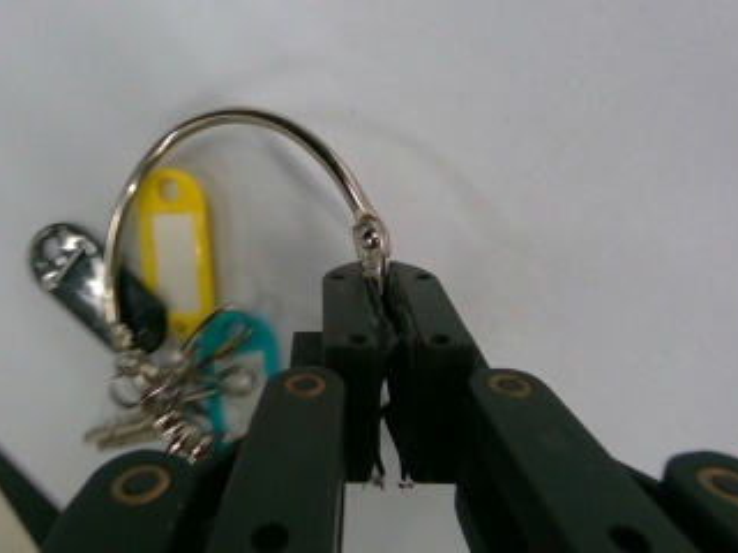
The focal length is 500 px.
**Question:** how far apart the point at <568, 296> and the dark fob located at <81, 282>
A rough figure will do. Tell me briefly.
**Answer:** That's roughly 14 cm.

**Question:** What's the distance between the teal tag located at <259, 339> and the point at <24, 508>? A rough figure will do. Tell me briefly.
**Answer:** I'd say 19 cm.

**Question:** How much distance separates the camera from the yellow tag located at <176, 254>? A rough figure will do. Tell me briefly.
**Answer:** Maybe 14 cm.

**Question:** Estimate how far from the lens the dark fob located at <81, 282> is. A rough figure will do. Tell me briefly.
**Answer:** The dark fob located at <81, 282> sits about 14 cm away.

